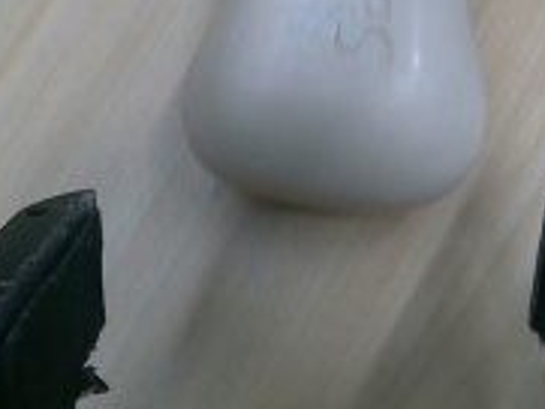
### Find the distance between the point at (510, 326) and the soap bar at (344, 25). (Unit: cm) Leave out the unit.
6.3

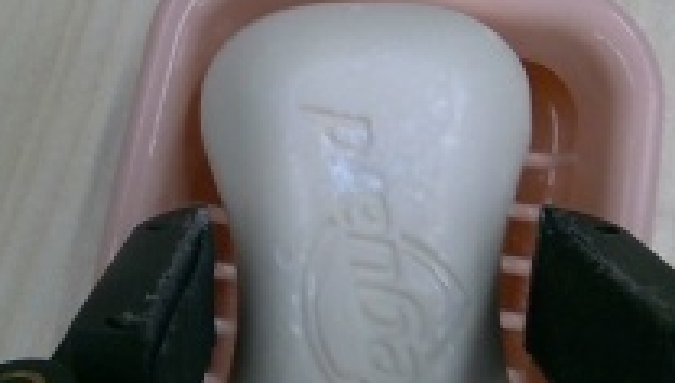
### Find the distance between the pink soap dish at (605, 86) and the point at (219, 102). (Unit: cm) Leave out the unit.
6.3

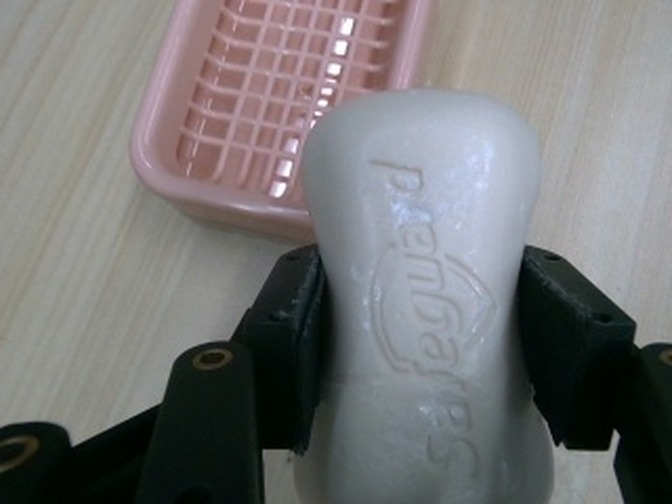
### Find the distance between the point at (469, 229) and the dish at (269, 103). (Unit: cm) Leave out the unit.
11.4

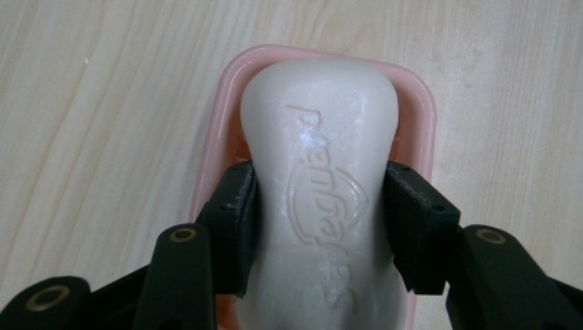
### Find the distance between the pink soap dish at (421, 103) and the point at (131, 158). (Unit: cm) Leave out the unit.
13.0

